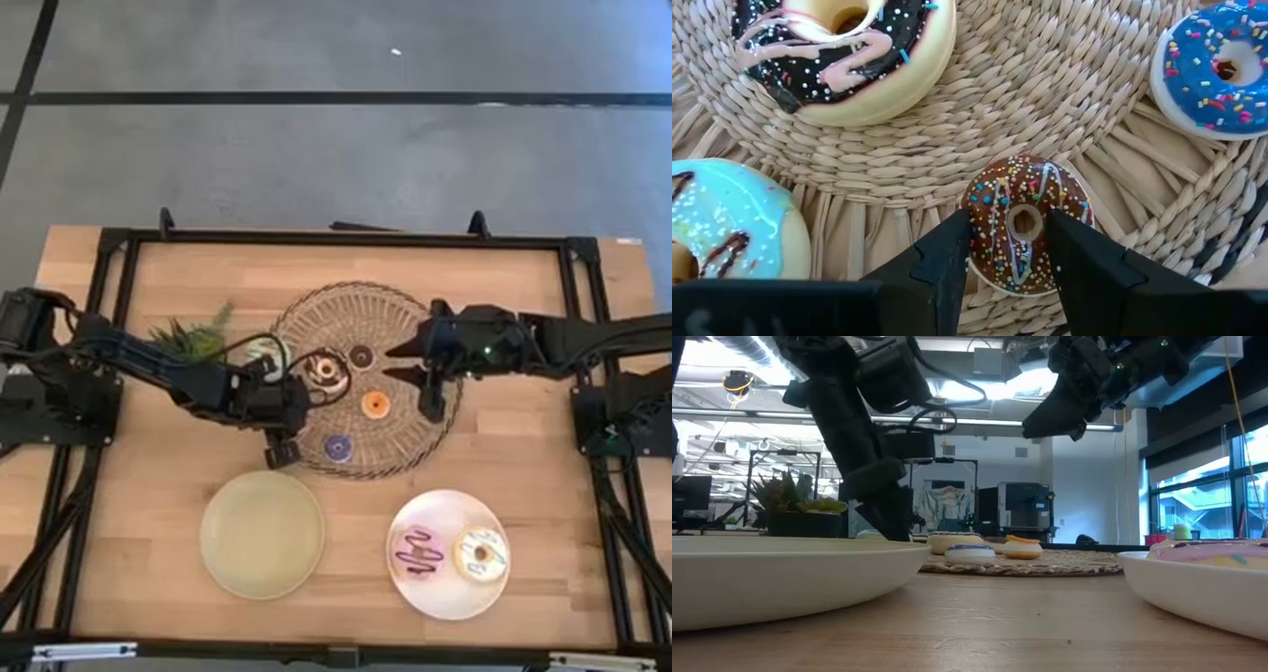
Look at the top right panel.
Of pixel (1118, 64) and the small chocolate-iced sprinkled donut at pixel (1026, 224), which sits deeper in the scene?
pixel (1118, 64)
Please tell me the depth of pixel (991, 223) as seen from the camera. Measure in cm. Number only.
10.1
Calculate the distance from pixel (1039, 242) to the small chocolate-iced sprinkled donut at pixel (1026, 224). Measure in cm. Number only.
0.7
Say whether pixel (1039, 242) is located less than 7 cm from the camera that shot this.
no
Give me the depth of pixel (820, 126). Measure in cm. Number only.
14.8
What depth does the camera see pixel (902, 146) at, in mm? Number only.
144
